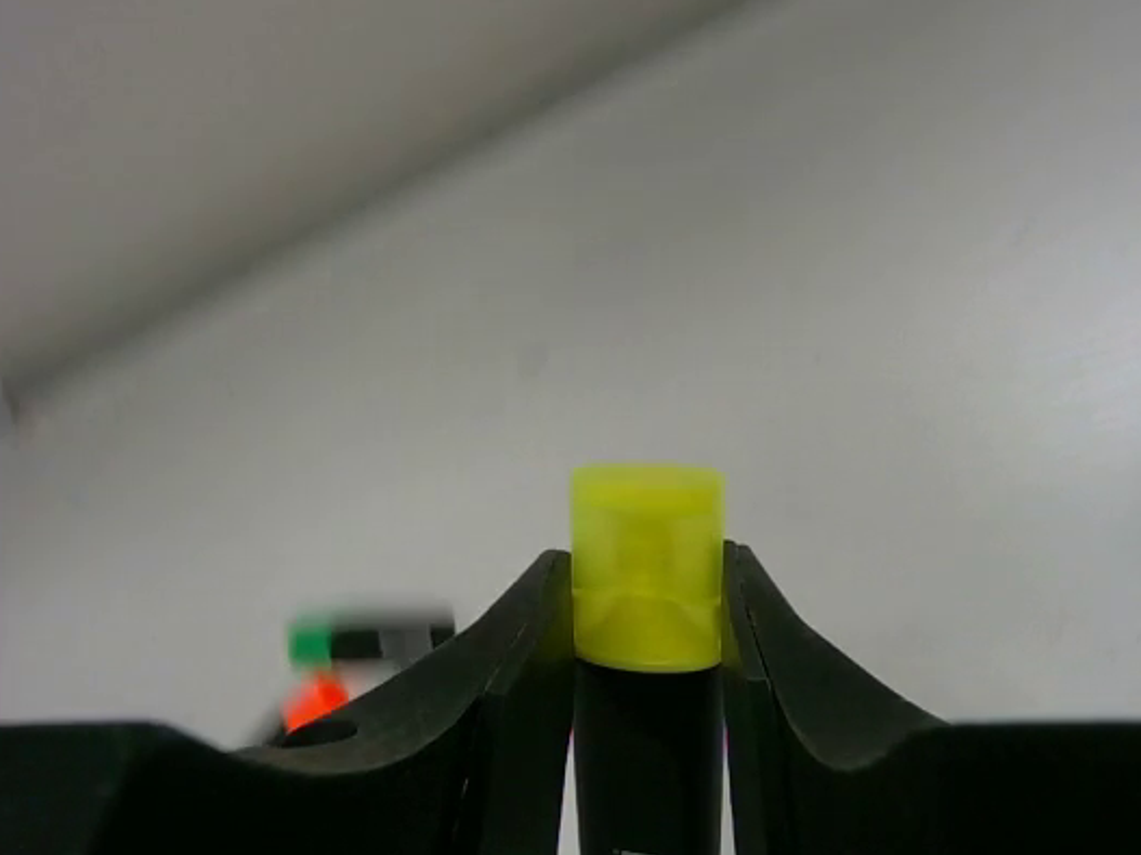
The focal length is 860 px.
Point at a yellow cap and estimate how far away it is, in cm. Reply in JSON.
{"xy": [646, 520], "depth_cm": 13.8}
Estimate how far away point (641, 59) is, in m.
0.40
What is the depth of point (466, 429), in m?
0.43
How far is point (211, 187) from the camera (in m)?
0.47
